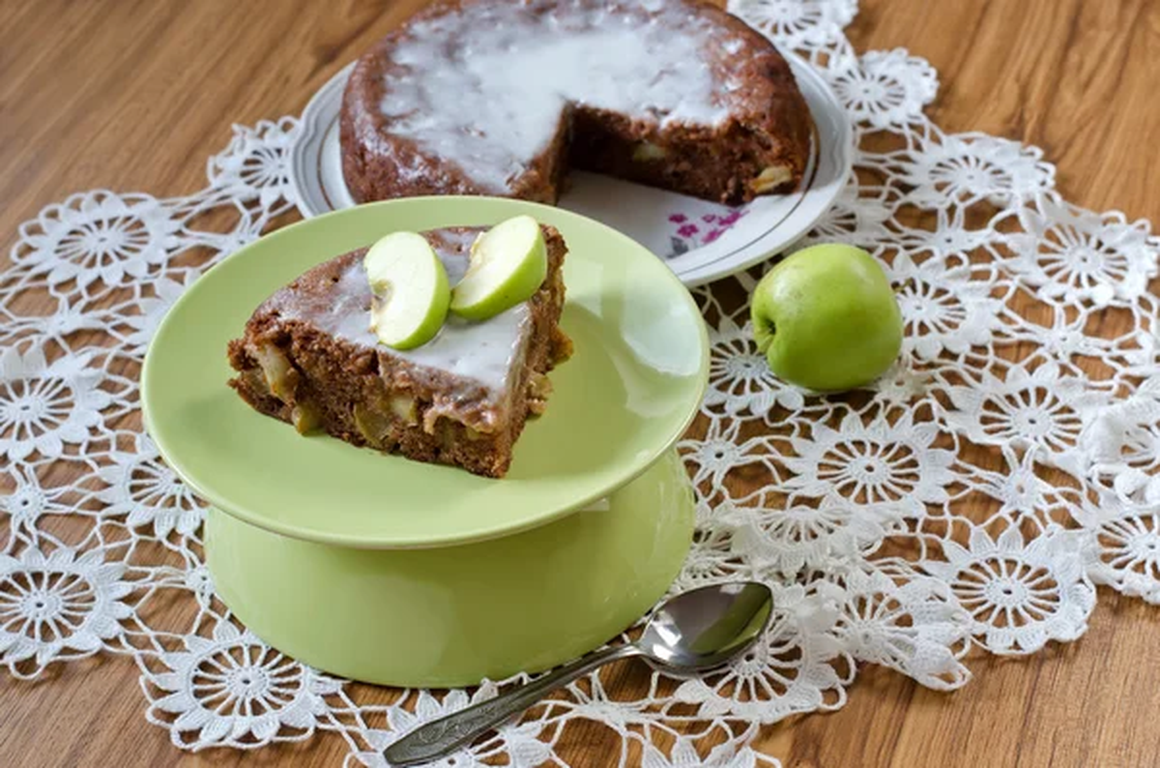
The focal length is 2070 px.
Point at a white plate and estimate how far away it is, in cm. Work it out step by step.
Location: (635, 204)
Edges: (290, 169), (828, 204)
Span in pixels = sqrt((828 - 290)^2 + (204 - 169)^2) = 539 px
True span ≈ 23.6 cm
Distance from the camera = focal length * true span / span in pixels = 2070 * 23.6 / 539 = 90.6 cm
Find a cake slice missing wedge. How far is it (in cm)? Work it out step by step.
Location: (410, 385)
Edges: (229, 354), (565, 358)
Span in pixels = sqrt((565 - 229)^2 + (358 - 354)^2) = 336 px
True span ≈ 11.2 cm
Distance from the camera = focal length * true span / span in pixels = 2070 * 11.2 / 336 = 69.0 cm
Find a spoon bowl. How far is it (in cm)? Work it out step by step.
Location: (706, 625)
Edges: (642, 652), (772, 598)
Span in pixels = sqrt((772 - 642)^2 + (652 - 598)^2) = 141 px
True span ≈ 4.8 cm
Distance from the camera = focal length * true span / span in pixels = 2070 * 4.8 / 141 = 70.5 cm
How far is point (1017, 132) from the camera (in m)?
0.950
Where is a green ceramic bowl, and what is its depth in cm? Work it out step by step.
Location: (428, 523)
Edges: (192, 484), (679, 461)
Span in pixels = sqrt((679 - 192)^2 + (484 - 461)^2) = 488 px
True span ≈ 16.5 cm
Distance from the camera = focal length * true span / span in pixels = 2070 * 16.5 / 488 = 70.0 cm
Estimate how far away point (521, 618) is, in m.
0.699
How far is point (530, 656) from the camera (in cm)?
70.4
